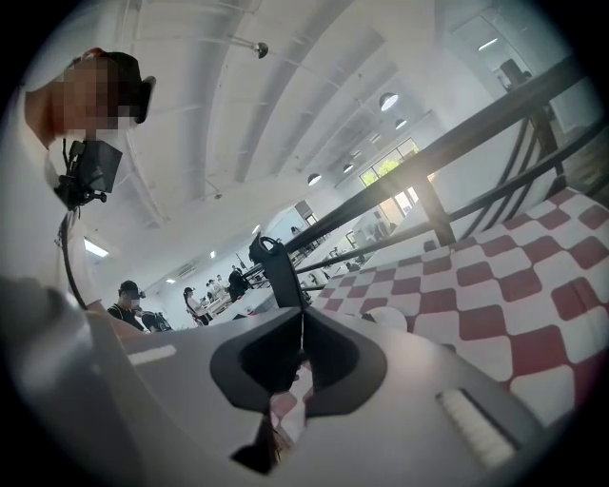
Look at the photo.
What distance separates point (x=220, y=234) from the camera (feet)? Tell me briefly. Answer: 13.5 feet from the camera.
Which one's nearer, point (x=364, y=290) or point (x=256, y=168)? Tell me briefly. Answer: Point (x=364, y=290), I think.
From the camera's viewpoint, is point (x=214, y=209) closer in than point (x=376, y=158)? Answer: Yes
